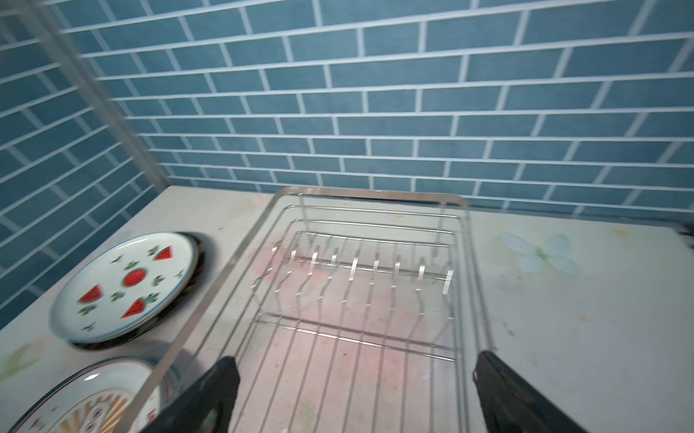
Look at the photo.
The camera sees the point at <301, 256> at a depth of 47 cm.
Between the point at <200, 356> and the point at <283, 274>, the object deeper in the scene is the point at <283, 274>.
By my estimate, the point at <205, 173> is 67 cm from the camera.
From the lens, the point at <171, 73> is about 50 cm away.
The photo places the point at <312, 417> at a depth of 29 cm.
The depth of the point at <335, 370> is 33 cm.
